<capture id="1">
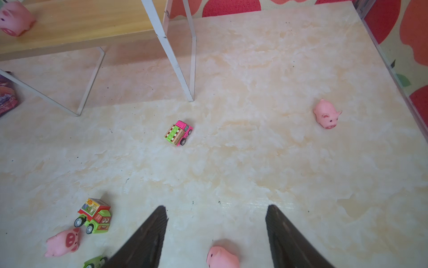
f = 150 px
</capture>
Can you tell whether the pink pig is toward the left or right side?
Left
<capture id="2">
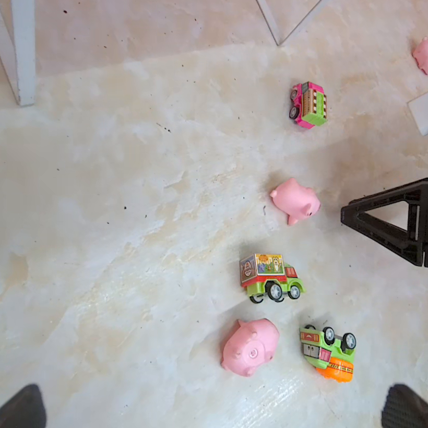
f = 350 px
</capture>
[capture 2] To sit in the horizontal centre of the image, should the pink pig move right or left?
Left
